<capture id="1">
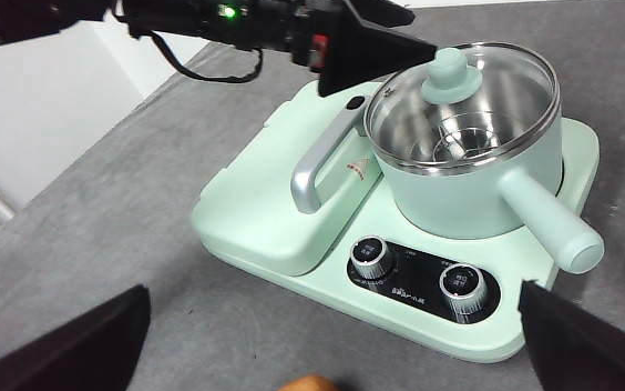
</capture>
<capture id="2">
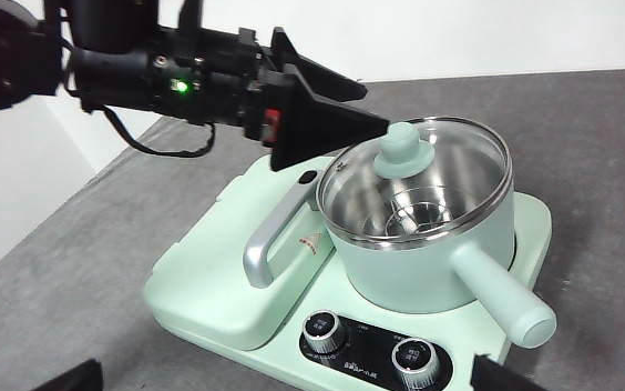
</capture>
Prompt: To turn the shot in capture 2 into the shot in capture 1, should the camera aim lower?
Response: yes

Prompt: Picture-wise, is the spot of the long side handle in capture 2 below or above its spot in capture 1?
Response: below

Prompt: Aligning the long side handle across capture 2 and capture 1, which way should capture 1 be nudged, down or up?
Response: down

